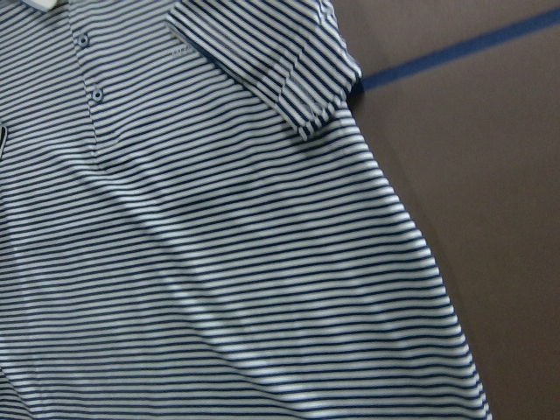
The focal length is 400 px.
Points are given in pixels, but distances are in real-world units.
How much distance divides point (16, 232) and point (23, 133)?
0.10 meters

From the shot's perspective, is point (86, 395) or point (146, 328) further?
point (86, 395)

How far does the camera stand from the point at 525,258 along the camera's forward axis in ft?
0.79

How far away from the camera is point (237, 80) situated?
0.997 ft

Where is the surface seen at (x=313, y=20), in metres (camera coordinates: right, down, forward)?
(0.022, -0.128, 0.275)

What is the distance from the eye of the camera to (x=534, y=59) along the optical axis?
241 millimetres

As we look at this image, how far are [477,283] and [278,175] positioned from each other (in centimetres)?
14.9

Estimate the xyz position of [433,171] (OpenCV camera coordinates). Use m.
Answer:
(0.098, -0.024, 0.261)

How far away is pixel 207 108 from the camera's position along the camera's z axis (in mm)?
314

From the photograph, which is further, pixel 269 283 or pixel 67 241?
pixel 67 241

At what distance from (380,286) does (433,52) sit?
0.16 m

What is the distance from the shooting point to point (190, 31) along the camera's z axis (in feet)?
1.04

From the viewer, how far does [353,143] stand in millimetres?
270

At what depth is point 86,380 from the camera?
1.167 feet

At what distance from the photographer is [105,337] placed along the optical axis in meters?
0.35

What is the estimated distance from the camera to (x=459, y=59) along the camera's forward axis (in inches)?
10.07

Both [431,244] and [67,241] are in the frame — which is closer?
[431,244]

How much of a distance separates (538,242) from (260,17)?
0.781ft

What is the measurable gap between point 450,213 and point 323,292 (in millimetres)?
99

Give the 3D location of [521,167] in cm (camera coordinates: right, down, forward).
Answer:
(14.5, -2.5, 24.3)

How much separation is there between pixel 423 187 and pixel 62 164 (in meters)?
0.31

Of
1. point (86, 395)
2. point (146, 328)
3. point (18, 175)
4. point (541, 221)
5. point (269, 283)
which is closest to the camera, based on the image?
point (541, 221)

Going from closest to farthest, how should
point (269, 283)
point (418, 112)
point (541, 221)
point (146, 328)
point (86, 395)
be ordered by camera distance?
point (541, 221), point (418, 112), point (269, 283), point (146, 328), point (86, 395)
